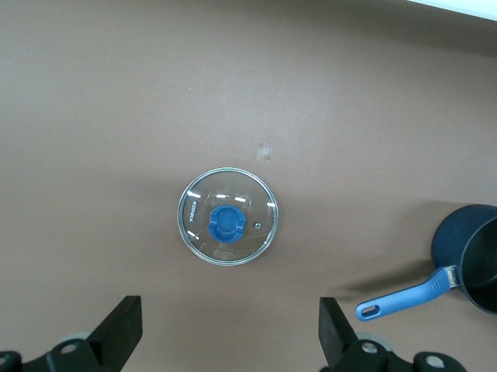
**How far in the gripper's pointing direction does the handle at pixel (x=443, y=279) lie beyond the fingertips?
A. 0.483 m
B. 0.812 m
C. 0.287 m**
C. 0.287 m

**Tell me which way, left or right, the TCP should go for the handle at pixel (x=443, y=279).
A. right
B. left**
A. right

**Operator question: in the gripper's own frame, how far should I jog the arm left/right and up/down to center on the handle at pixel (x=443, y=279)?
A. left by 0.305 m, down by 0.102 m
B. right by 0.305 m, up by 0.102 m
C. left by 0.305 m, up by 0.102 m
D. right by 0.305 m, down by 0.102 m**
D. right by 0.305 m, down by 0.102 m

